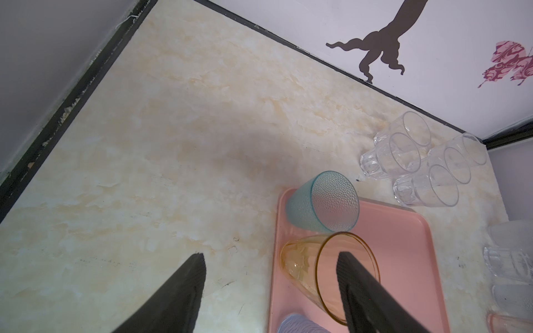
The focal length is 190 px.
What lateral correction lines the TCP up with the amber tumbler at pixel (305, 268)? Right 4.3 cm
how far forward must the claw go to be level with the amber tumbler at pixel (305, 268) 7.6 cm
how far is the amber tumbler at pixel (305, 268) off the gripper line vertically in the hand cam Down 11.2 cm
